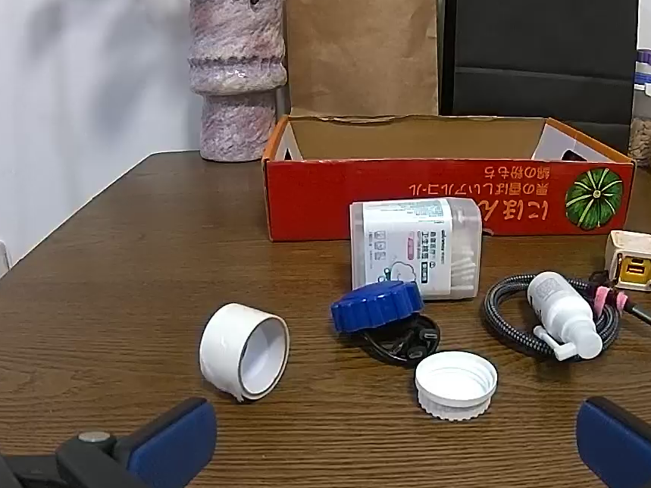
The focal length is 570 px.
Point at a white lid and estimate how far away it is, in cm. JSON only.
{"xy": [456, 384], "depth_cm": 27.6}
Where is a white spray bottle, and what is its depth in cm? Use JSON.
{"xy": [562, 316], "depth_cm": 30.3}
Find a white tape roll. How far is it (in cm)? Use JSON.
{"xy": [244, 352], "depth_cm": 28.8}
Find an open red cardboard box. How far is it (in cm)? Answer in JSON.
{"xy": [374, 180], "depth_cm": 46.3}
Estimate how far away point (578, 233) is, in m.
0.510
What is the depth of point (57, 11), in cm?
72.5
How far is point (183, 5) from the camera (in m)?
0.747
